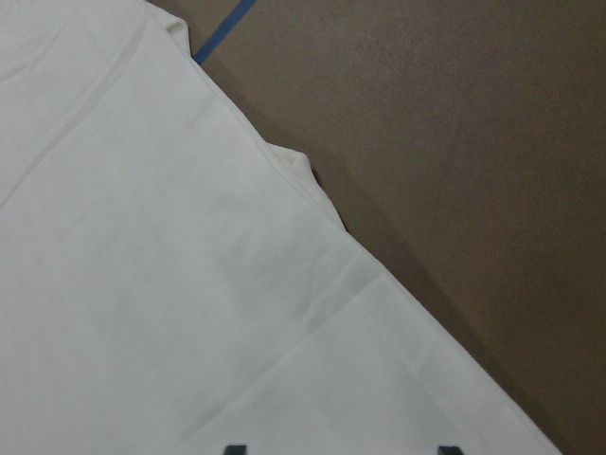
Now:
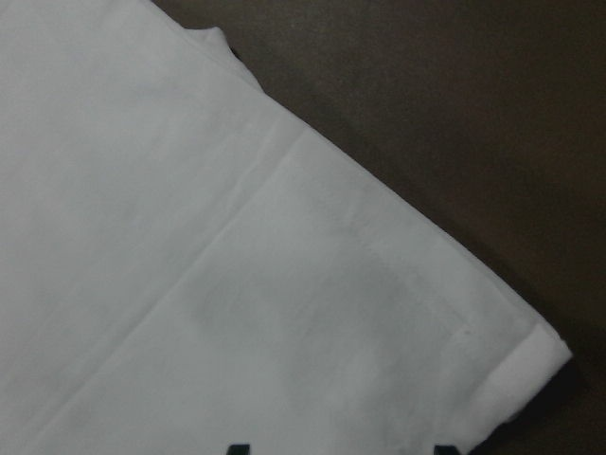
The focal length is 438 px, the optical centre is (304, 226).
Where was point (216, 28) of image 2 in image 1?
[301, 155]
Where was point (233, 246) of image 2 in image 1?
[304, 371]
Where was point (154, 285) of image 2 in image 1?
[227, 392]
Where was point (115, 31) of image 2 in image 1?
[207, 139]
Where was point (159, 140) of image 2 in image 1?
[241, 253]
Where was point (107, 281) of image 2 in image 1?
[184, 378]
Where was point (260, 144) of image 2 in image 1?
[336, 277]
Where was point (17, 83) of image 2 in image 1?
[113, 171]
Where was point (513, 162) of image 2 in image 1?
[586, 346]
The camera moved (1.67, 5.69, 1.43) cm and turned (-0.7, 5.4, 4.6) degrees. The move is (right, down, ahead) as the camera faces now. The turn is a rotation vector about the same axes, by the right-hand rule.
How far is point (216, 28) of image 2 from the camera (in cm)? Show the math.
Match in image 1: (301, 155)
Lens distortion: small
Corrected for the turn = (301, 155) rotated by (0.7, -5.4, -4.6) degrees = (254, 151)
Disparity in y = 151 - 28 = 123 px
Pixels from centre = 151 - 226 = -75 px
Depth = (focal length * move down - pixels from centre * move ahead) / disparity = (438 * 5.69 - (-75) * 1.43) / 123 = (2492.22 - (-107.25)) / 123 = 2599.47 / 123 = 21.1 cm
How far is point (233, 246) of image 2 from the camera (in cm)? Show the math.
Match in image 1: (304, 371)
Lens distortion: small
Corrected for the turn = (304, 371) rotated by (0.7, -5.4, -4.6) degrees = (274, 367)
Disparity in y = 367 - 246 = 121 px
Pixels from centre = 367 - 226 = 141 px
Depth = (focal length * move down - pixels from centre * move ahead) / disparity = (438 * 5.69 - 141 * 1.43) / 121 = (2492.22 - 201.63) / 121 = 2290.59 / 121 = 18.9 cm
